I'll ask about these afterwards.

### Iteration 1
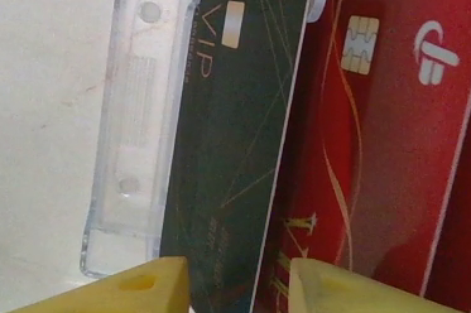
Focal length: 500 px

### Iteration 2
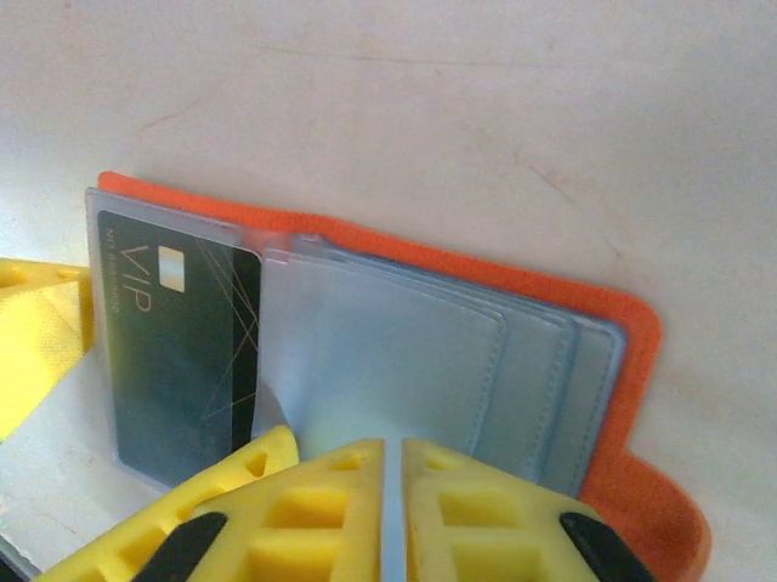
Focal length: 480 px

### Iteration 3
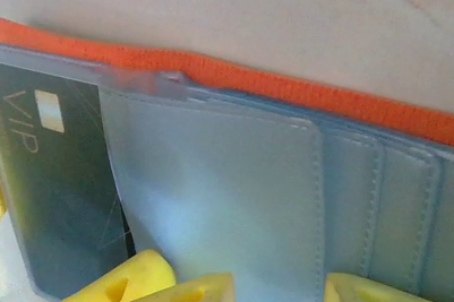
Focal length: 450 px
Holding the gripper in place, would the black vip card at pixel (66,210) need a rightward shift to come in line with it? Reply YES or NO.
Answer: YES
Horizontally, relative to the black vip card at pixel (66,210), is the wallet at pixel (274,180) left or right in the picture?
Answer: Right
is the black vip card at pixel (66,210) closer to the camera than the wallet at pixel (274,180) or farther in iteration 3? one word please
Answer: Farther
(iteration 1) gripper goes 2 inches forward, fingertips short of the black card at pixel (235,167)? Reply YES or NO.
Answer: NO
